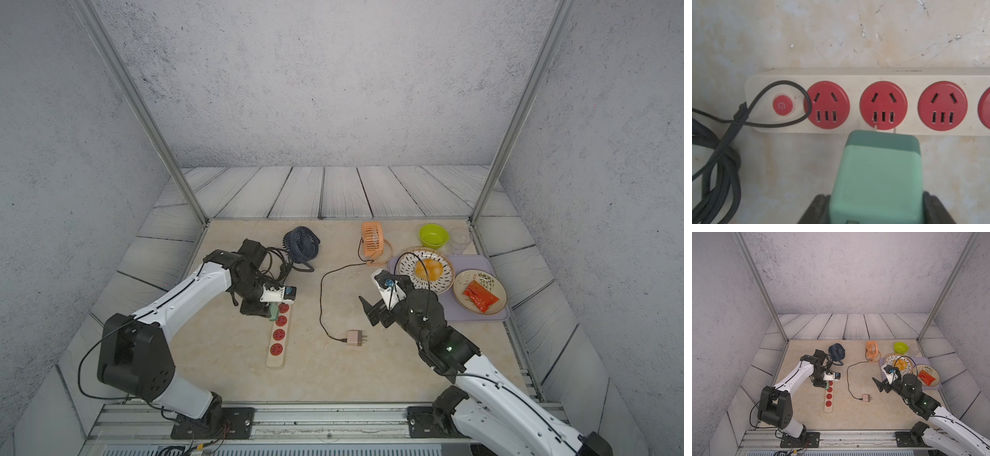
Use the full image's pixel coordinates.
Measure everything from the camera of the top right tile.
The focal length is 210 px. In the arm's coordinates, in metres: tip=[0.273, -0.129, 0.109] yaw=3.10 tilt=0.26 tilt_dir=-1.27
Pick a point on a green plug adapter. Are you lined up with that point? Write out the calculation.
Green plug adapter: pixel (876, 176)
Going straight down, the gripper lands at: (869, 199)
Offset right in the image ≈ 0.003 m
Offset up in the image ≈ 0.013 m
Image right, in the arm's axes = (cos(yaw), sin(yaw)) = (cos(3.10), sin(3.10)) = (-0.999, 0.042)
Image up, in the arm's axes = (-sin(yaw), cos(yaw)) = (-0.042, -0.999)
Move = offset right · image right + offset up · image up = 0.003 · (-0.999, 0.042) + 0.013 · (-0.042, -0.999) = (-0.004, -0.013) m
New position = tip + move = (0.273, -0.129) + (-0.004, -0.013) = (0.269, -0.142) m
Length of the move = √((-0.004)² + (-0.013)²) = 0.014 m
Lined up (within 0.02 m)? 0.014 < 0.02, so yes
